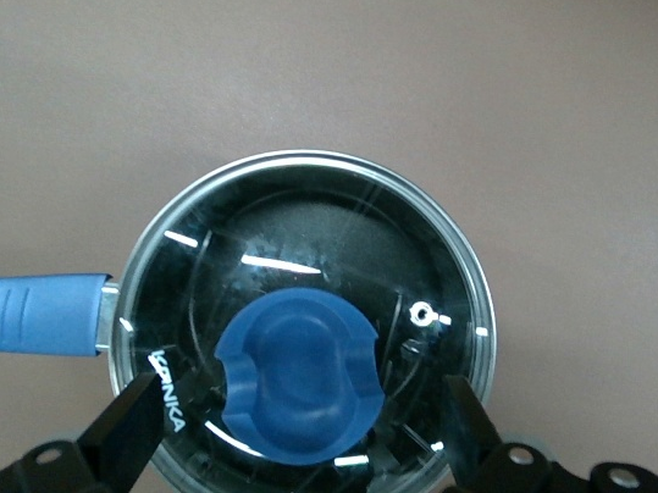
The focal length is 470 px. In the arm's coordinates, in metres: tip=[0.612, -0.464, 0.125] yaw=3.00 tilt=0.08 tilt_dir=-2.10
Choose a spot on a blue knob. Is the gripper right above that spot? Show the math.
Blue knob: pixel (300, 378)
Going straight down, the gripper lands at: (303, 384)
Gap right in the image ≈ -0.001 m
Gap up in the image ≈ 0.002 m
Image right, in the arm's axes = (cos(yaw), sin(yaw)) = (cos(3.00), sin(3.00)) = (-0.990, 0.141)
Image up, in the arm's axes = (-sin(yaw), cos(yaw)) = (-0.141, -0.990)
Move = gap right · image right + gap up · image up = -0.001 · (-0.990, 0.141) + 0.002 · (-0.141, -0.990) = (0.001, -0.002) m
New position = tip + move = (0.612, -0.464) + (0.001, -0.002) = (0.613, -0.466) m
Length of the move = √(0.001² + (-0.002)²) = 0.002 m
Lined up (within 0.02 m)? 0.002 < 0.02, so yes
